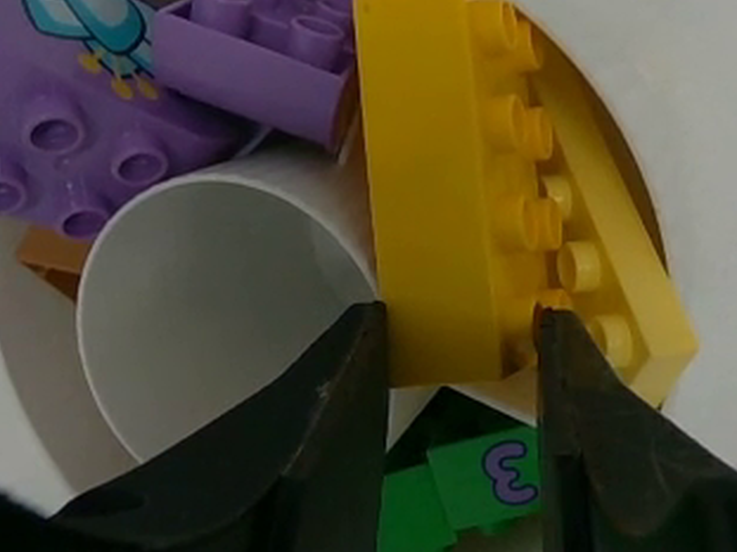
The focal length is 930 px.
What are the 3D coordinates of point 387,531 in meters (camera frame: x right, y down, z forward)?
(0.005, 0.054, 0.200)

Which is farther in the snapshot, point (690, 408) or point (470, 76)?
point (690, 408)

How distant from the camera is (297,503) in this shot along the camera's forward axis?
85 millimetres

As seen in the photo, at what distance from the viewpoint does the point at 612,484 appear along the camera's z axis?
0.250ft

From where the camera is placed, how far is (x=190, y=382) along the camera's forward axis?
0.190 metres

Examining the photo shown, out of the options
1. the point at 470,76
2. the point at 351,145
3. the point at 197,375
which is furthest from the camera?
the point at 197,375

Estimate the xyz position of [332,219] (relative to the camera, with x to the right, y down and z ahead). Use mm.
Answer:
(-5, -9, 149)

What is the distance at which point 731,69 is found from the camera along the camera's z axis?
8.96 inches

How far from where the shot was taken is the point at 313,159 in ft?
0.552

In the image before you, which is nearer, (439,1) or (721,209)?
(439,1)

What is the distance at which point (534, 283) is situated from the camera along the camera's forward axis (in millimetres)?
151

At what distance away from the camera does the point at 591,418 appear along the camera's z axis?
0.309ft

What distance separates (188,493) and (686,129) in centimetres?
19.3

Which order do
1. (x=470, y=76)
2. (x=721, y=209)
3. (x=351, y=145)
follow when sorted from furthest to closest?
(x=721, y=209) > (x=351, y=145) > (x=470, y=76)

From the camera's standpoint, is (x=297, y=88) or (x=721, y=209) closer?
(x=297, y=88)

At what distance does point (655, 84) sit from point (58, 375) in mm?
163

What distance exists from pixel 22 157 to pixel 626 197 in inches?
4.05

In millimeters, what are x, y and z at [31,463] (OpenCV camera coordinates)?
(-118, 66, 352)

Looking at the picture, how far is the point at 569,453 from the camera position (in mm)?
86

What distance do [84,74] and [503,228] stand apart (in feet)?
0.232

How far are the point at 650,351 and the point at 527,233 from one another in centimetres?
2.8

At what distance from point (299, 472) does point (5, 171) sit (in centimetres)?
9.3

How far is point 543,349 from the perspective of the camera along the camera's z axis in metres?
0.122
